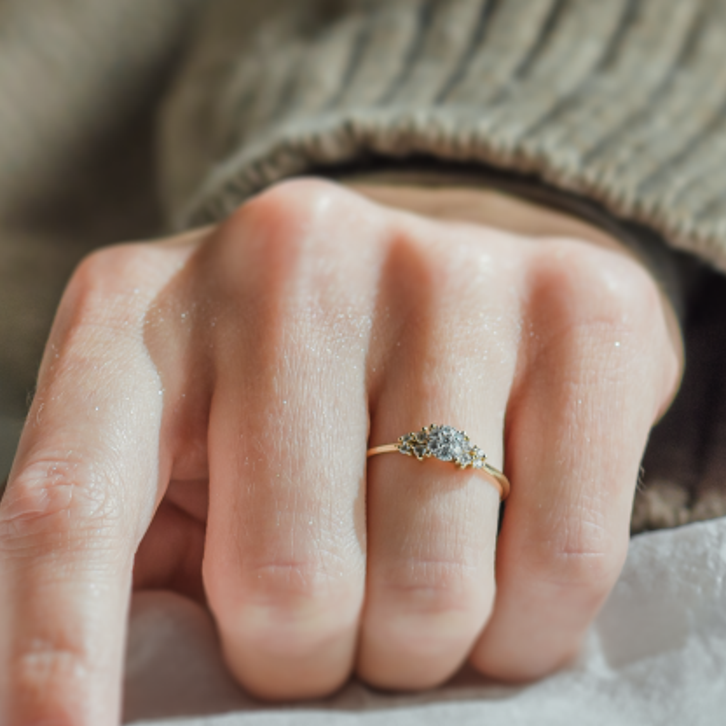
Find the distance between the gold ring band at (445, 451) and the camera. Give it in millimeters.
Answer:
156 mm
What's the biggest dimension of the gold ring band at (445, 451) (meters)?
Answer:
0.02 m
